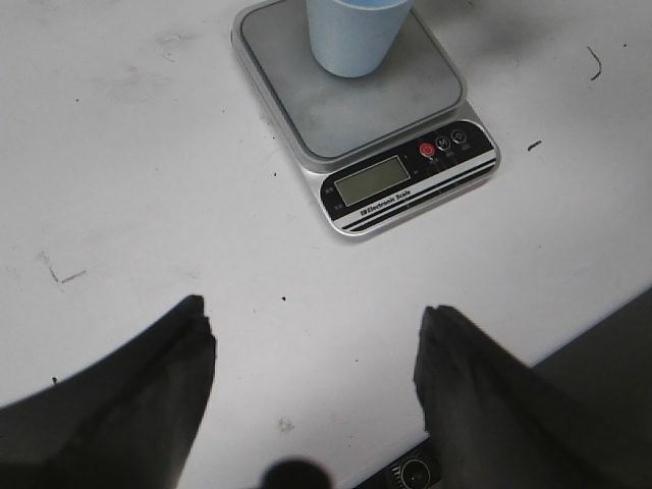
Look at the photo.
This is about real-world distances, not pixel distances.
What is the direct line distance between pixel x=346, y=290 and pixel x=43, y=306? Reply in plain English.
Straight line: 20.3 cm.

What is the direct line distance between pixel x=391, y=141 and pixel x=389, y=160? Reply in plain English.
Straight line: 1.4 cm.

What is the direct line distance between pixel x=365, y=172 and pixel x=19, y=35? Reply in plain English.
Straight line: 30.1 cm.

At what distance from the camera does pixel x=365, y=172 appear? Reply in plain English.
About 36.4 cm from the camera.

